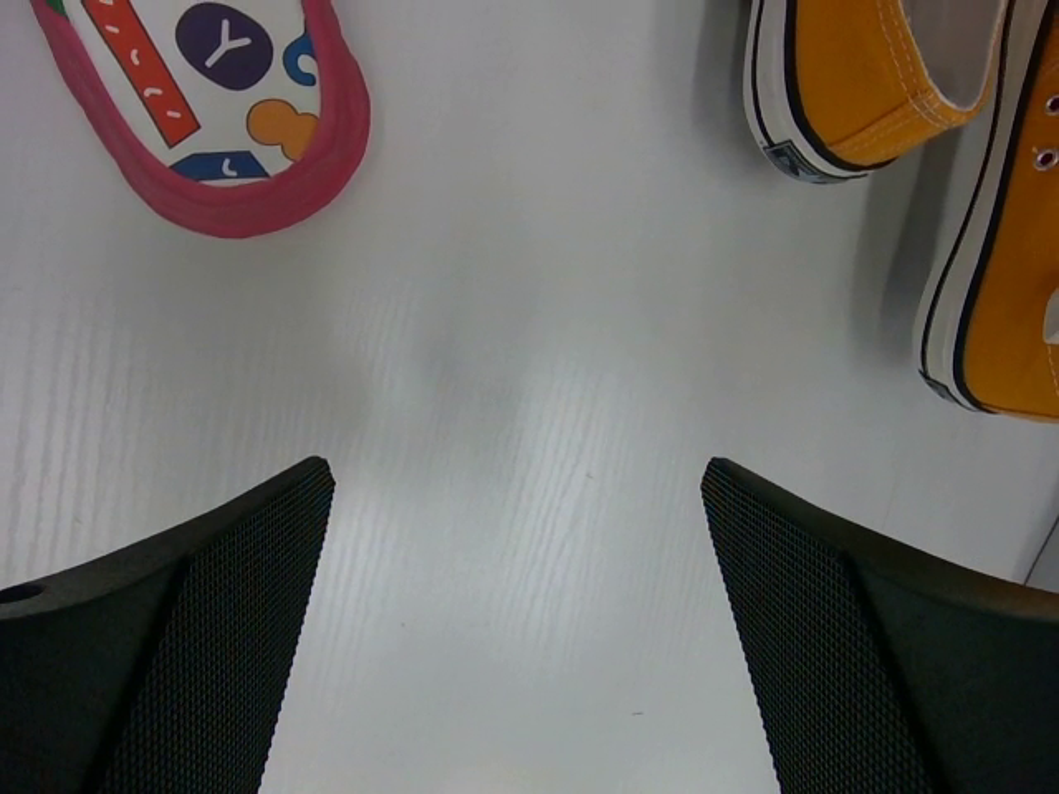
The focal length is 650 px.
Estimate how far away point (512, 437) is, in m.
0.273
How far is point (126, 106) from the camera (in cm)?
18.7
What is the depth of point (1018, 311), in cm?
24.7
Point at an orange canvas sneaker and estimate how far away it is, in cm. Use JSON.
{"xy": [851, 81], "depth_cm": 21.4}
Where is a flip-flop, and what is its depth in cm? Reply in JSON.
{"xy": [234, 133], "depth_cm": 19.6}
